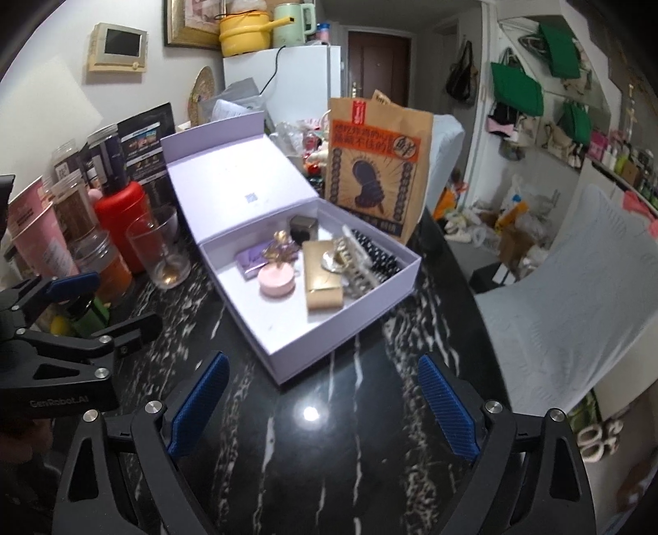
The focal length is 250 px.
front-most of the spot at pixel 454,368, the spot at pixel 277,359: spot at pixel 277,359
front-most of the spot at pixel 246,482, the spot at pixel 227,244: spot at pixel 246,482
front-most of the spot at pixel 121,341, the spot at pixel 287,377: spot at pixel 121,341
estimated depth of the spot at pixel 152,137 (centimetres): 34.8
